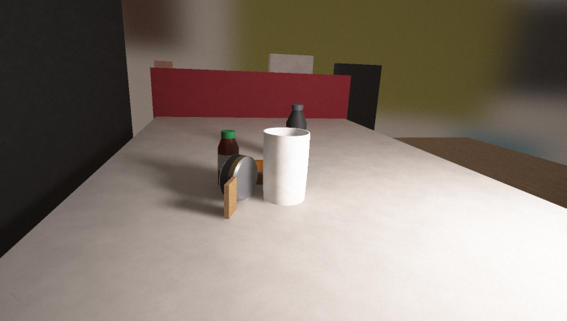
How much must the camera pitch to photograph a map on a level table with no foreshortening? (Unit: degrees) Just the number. 74
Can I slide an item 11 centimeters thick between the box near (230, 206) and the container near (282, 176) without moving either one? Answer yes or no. no
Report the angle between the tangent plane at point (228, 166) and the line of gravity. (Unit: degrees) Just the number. 42
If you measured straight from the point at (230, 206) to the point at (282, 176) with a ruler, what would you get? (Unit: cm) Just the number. 11
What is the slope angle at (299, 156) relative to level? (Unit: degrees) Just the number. 89
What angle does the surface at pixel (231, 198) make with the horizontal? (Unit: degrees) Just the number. 90
